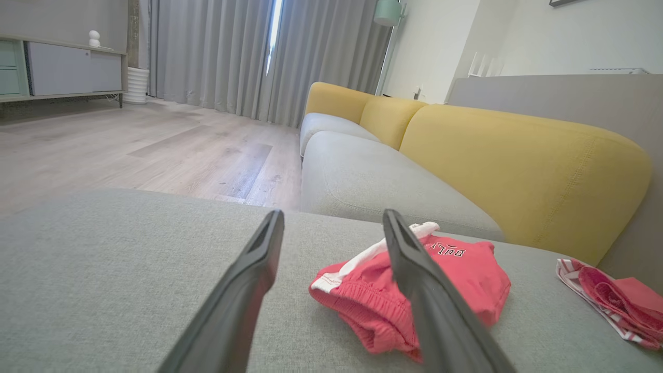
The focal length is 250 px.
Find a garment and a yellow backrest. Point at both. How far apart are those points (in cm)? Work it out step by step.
Garment: at (353, 286), depth ≈ 21.5 cm
Yellow backrest: at (553, 175), depth ≈ 67.7 cm
Difference in the image plane ≈ 60.8 cm
Depth difference = 67.7 − 21.5 = 46.2 cm
Distance = √(difference in the image plane² + depth difference²) = √(60.8² + 46.2²) = 76.4 cm
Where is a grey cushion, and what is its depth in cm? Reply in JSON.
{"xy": [362, 179], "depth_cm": 75.4}
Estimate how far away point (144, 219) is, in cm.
32.1
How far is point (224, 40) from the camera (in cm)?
309.3
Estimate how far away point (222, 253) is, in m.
0.285
